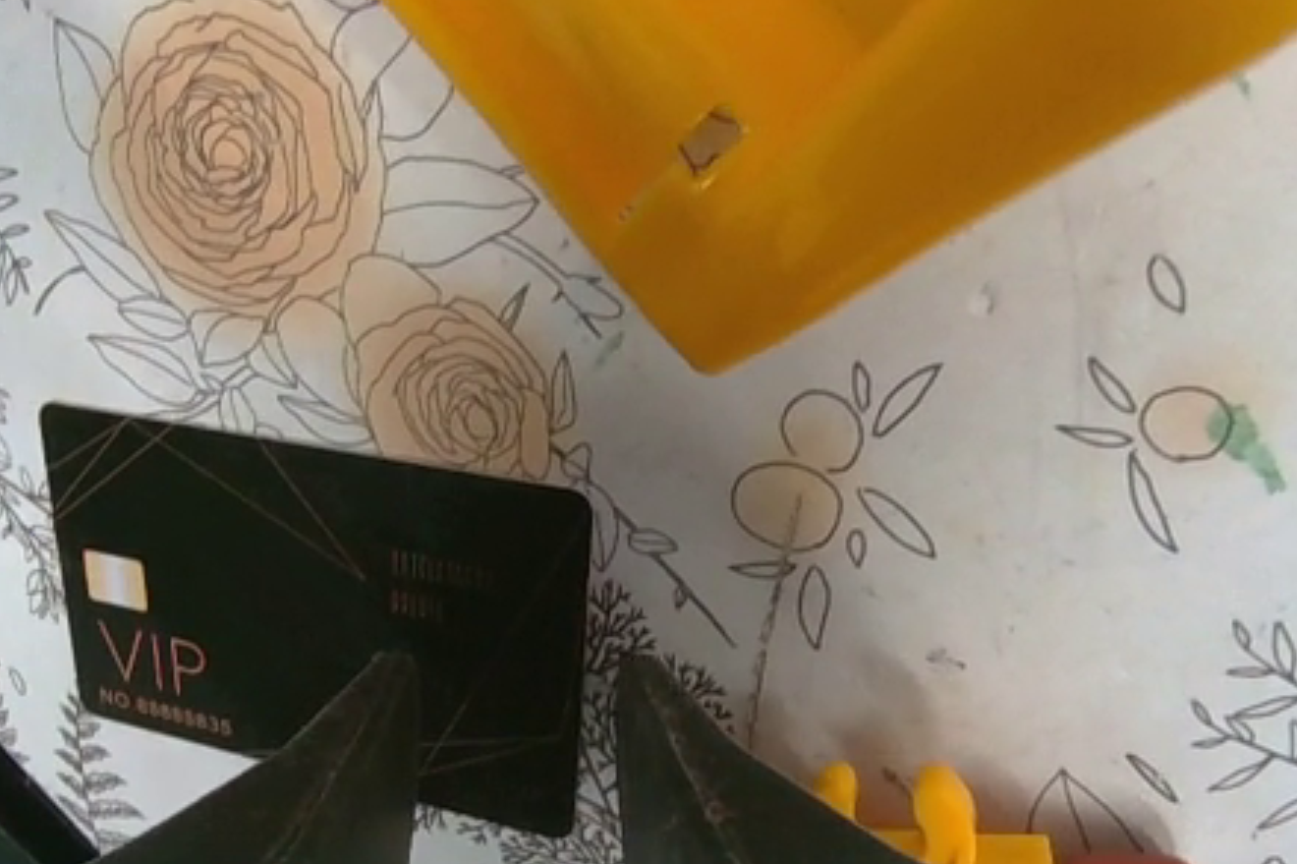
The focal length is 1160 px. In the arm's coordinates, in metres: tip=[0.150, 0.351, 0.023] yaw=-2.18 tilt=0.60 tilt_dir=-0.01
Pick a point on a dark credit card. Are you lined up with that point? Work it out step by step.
Dark credit card: pixel (240, 570)
Where the gripper would land, going straight down: (536, 657)
Gap right in the image ≈ -0.046 m
Gap up in the image ≈ 0.005 m
Image right, in the arm's axes = (cos(yaw), sin(yaw)) = (cos(-2.18), sin(-2.18)) = (-0.572, -0.820)
Image up, in the arm's axes = (-sin(yaw), cos(yaw)) = (0.820, -0.572)
Move = gap right × image right + gap up × image up = -0.046 × (-0.572, -0.820) + 0.005 × (0.820, -0.572) = (0.030, 0.035) m
Target = tip + move = (0.150, 0.351) + (0.030, 0.035) = (0.180, 0.386) m
Length of the move = √(0.030² + 0.035²) = 0.046 m
Lined up (within 0.02 m)? 0.046 ≥ 0.02, so no
